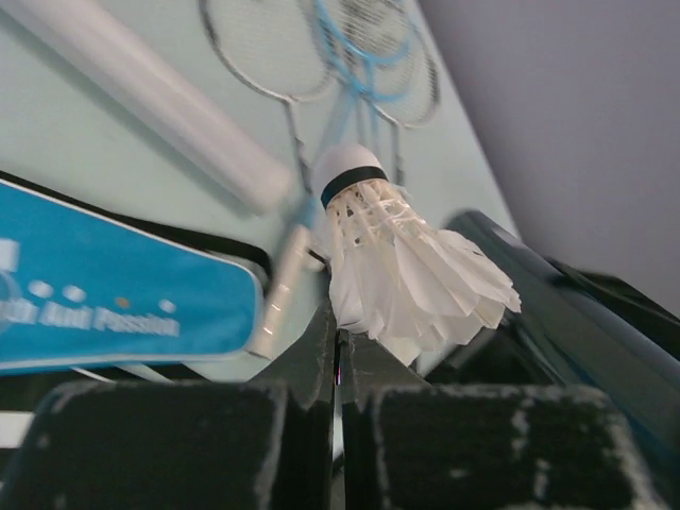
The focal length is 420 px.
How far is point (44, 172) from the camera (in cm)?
38.0
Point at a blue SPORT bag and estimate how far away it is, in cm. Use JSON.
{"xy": [102, 287], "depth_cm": 36.9}
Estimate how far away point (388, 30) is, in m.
0.69
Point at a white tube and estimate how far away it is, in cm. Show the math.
Location: (109, 53)
Edge pixels: (131, 111), (168, 65)
Size in pixels = √((168 - 131)² + (111 - 65)²) = 59 px
True size ≈ 5.9 cm
Distance = focal length · true size / size in pixels = 420 · 5.9 / 59 = 42.0 cm
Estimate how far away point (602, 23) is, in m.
0.65
